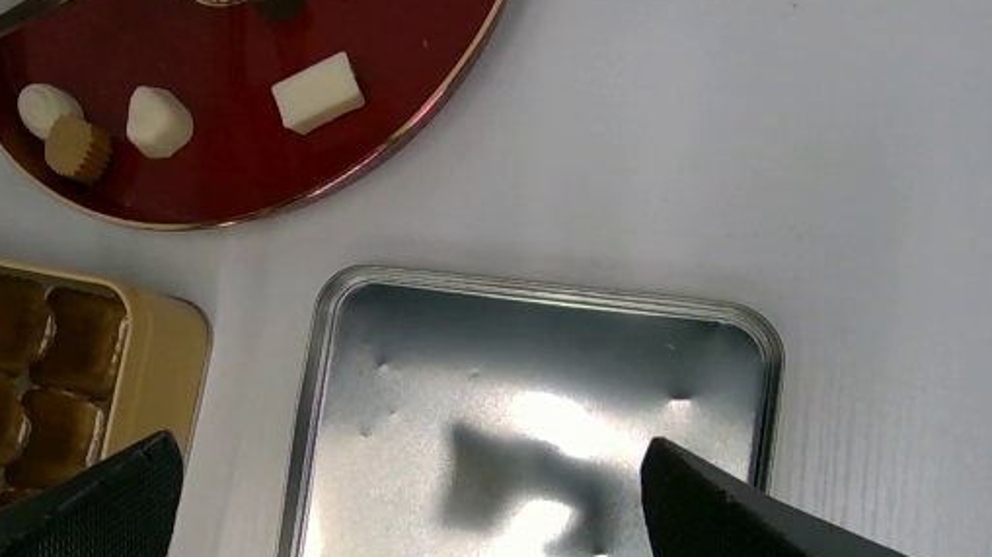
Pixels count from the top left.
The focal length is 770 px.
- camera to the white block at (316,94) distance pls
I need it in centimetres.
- Estimated at 32.7 centimetres.
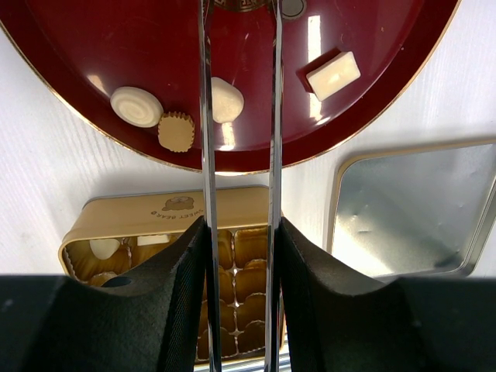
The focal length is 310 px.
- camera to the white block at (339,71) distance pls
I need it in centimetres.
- Estimated at 22.3 centimetres.
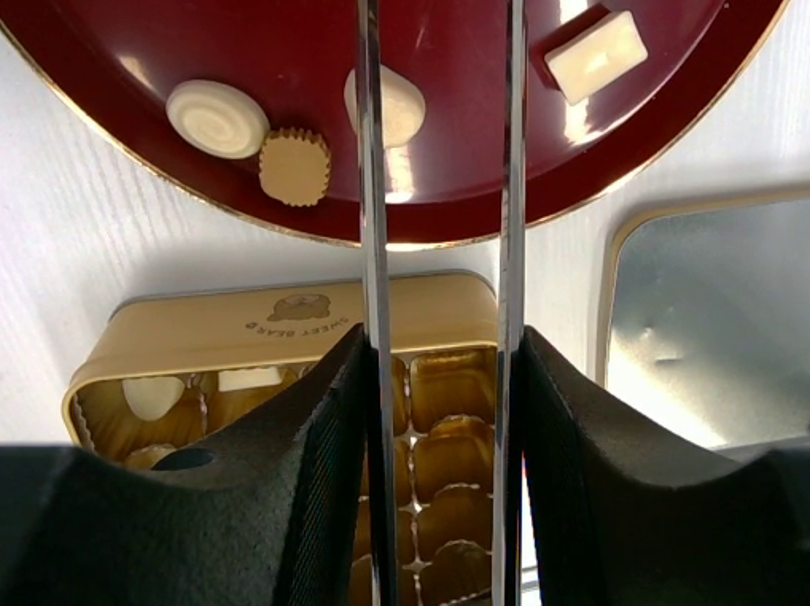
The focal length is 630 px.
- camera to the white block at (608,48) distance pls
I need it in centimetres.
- Estimated at 24.0 centimetres.
